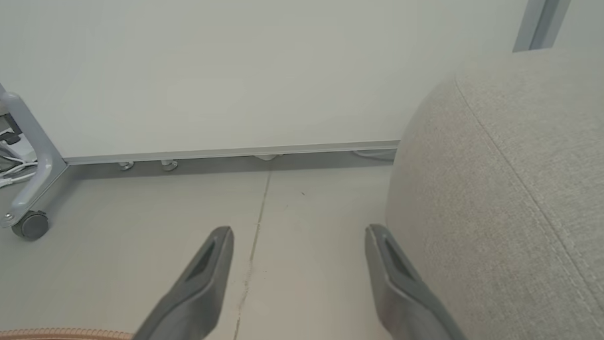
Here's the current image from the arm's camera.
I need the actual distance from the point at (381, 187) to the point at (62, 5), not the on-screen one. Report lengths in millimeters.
The actual distance between the point at (381, 187) and the point at (62, 5) is close to 649 mm.

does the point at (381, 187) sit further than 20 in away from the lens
yes

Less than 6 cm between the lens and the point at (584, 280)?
no

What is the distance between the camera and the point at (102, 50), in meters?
The point at (102, 50) is at a depth of 0.566 m.

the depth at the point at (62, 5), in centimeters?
The point at (62, 5) lies at roughly 51.6 cm from the camera.

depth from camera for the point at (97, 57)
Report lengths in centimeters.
From the viewpoint of this photo, the point at (97, 57) is 57.4 cm away.

